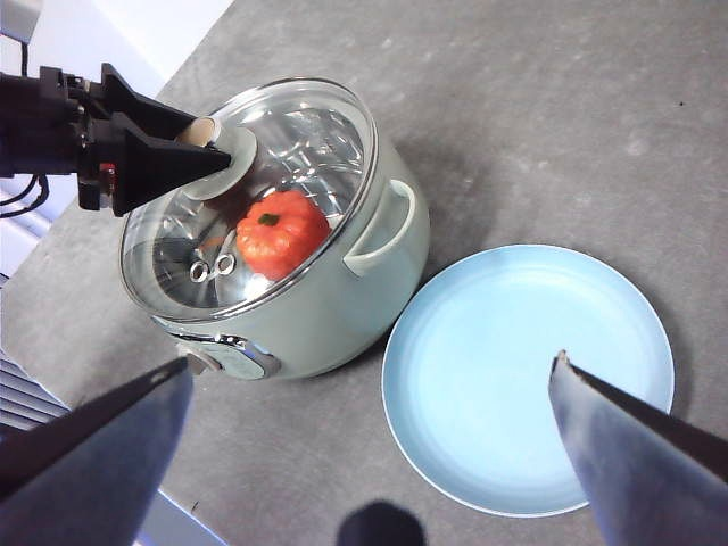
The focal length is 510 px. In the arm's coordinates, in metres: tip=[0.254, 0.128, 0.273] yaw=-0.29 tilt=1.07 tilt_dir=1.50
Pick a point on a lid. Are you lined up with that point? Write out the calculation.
Lid: at (251, 193)
Spot straight below the gripper: below the image
Offset right in the image ≈ -0.191 m
Offset up in the image ≈ 0.302 m
Image right, in the arm's axes = (cos(yaw), sin(yaw)) = (cos(-0.29), sin(-0.29)) = (0.958, -0.286)
Image up, in the arm's axes = (-sin(yaw), cos(yaw)) = (0.286, 0.958)
Move = offset right × image right + offset up × image up = -0.191 × (0.958, -0.286) + 0.302 × (0.286, 0.958) = (-0.097, 0.344) m
New position = tip + move = (0.254, 0.128) + (-0.097, 0.344) = (0.157, 0.472) m
Length of the move = √((-0.097)² + 0.344²) = 0.357 m
Lined up (within 0.02 m)? 0.357 ≥ 0.02, so no
